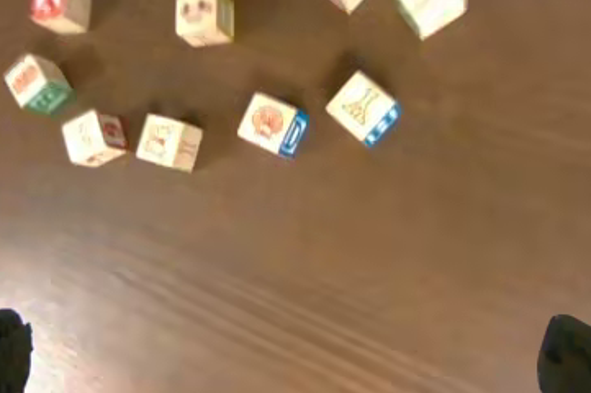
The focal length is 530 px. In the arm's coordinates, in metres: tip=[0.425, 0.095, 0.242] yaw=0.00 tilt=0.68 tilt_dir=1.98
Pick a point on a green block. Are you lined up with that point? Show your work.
Green block: pixel (54, 95)
Where the gripper would land if lowered vertically: (405, 273)
Error right in the image ≈ -0.273 m
Error up in the image ≈ 0.133 m
Image right, in the arm's axes = (cos(yaw), sin(yaw)) = (cos(0.00), sin(0.00)) = (1.000, 0.000)
Image up, in the arm's axes = (-sin(yaw), cos(yaw)) = (0.000, 1.000)
Move = error right · image right + error up · image up = -0.273 · (1.000, 0.000) + 0.133 · (0.000, 1.000) = (-0.273, 0.133) m
Goal = tip + move = (0.425, 0.095) + (-0.273, 0.133) = (0.152, 0.228) m
Distance to move = √((-0.273)² + 0.133²) = 0.304 m
Lined up (within 0.02 m)? 0.304 ≥ 0.02, so no
